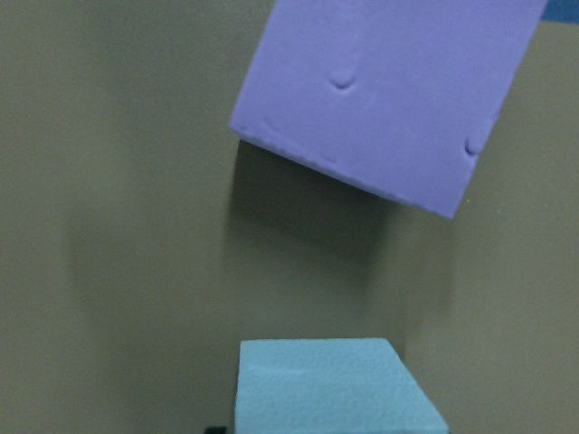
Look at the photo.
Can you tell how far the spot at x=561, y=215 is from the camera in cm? 17.2
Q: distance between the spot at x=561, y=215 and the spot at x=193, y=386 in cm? 16.7
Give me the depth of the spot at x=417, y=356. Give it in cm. 17.6
